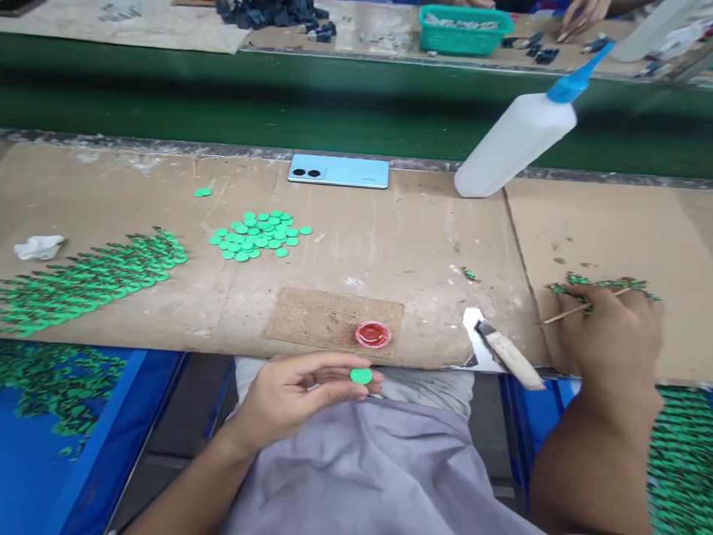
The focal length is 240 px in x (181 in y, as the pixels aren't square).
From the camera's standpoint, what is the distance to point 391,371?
1.402ft

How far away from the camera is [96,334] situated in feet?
0.87

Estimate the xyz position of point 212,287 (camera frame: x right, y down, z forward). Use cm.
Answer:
(-19.1, 3.5, 29.8)

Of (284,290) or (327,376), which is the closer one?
(327,376)

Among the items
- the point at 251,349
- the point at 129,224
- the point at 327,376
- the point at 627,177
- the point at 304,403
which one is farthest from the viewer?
the point at 627,177

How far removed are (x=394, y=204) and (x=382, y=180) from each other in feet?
0.19

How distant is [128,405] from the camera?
0.34 metres

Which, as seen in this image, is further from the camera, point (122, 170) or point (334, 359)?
point (122, 170)

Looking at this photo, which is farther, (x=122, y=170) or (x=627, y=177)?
(x=627, y=177)

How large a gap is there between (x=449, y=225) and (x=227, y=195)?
1.148 ft

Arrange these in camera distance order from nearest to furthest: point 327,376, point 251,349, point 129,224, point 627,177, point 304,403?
point 304,403 < point 327,376 < point 251,349 < point 129,224 < point 627,177

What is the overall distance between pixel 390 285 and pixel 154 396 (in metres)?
0.51

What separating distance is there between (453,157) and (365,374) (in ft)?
1.61

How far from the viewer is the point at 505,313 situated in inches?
13.00

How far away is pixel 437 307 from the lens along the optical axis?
323 mm

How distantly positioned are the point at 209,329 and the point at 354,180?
0.35 meters

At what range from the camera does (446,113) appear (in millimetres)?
476

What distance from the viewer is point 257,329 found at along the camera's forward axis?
284 millimetres

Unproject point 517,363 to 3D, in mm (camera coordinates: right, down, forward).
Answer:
(188, 150, 296)

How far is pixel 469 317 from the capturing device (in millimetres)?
323

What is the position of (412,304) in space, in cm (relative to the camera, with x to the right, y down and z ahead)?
(7.3, 6.5, 32.1)

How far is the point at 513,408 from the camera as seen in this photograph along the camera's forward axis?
19.53 inches

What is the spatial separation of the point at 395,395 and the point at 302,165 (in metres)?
0.52
